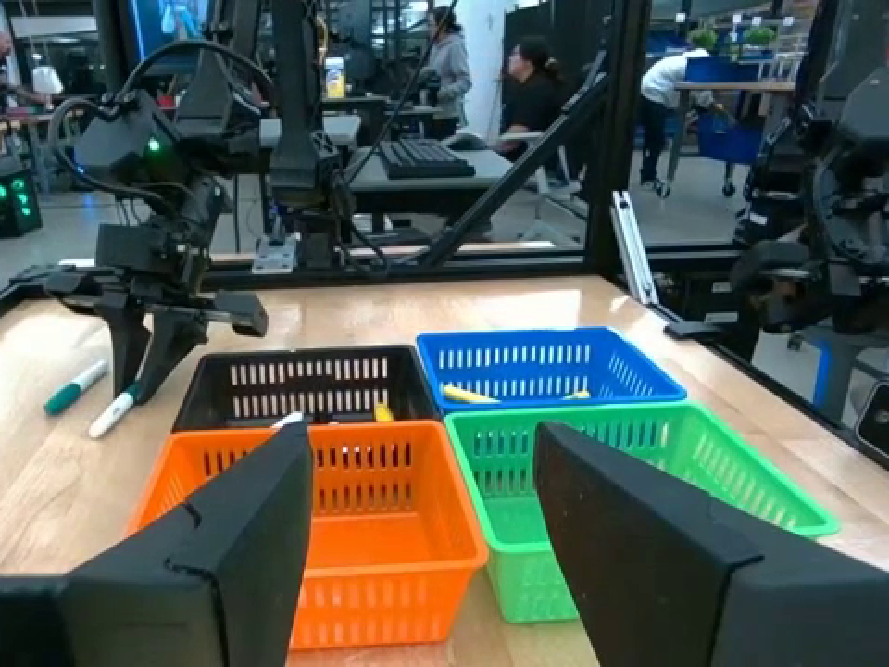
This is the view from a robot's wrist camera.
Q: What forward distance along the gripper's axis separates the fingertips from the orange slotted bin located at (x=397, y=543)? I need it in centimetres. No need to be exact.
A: 18 centimeters
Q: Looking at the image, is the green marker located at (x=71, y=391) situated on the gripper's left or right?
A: Left
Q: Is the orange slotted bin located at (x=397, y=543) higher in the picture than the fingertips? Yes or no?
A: No
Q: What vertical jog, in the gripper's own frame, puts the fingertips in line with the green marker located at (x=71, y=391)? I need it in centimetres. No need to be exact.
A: Down: 15 centimeters
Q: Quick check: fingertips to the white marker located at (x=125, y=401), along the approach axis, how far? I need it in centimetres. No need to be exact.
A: 33 centimeters
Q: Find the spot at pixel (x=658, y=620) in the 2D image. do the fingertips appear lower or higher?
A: Higher
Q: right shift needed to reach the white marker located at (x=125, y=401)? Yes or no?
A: No
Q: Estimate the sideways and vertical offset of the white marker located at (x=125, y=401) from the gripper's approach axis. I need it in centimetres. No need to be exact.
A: Left: 20 centimeters, down: 15 centimeters
